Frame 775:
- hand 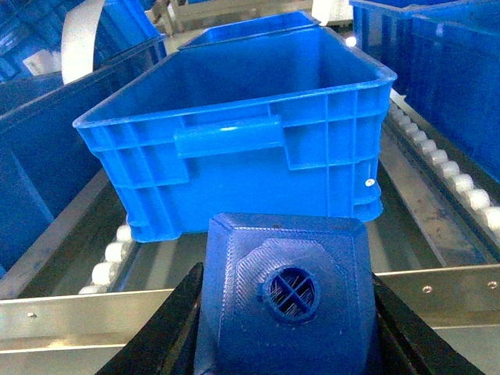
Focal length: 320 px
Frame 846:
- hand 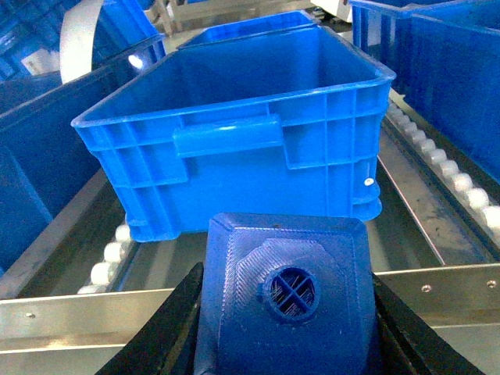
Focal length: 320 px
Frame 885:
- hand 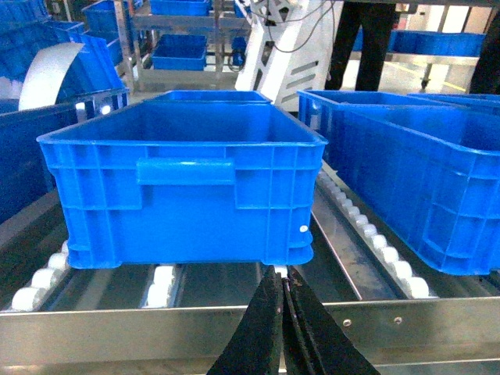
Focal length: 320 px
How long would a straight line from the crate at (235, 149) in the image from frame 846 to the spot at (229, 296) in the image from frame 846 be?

Around 23.2cm

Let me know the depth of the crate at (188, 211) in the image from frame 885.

Around 36.7cm

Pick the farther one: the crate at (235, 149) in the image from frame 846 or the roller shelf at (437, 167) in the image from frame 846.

The roller shelf

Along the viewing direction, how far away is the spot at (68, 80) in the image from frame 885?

Around 73.0cm

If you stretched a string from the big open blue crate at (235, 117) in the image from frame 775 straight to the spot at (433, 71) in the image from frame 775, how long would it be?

Around 41.3cm

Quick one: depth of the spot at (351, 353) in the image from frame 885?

Around 6.8cm

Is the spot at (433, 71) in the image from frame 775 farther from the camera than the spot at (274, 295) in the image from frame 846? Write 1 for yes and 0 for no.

1

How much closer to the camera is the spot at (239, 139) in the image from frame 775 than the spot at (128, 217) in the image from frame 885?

7.8cm

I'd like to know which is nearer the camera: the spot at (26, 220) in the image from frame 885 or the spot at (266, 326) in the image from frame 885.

The spot at (266, 326) in the image from frame 885

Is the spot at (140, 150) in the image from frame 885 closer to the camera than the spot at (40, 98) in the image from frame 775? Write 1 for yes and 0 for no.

1

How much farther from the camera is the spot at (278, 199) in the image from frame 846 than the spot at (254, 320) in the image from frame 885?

27.2cm

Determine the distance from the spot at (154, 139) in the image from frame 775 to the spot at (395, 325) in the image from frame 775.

Around 28.3cm

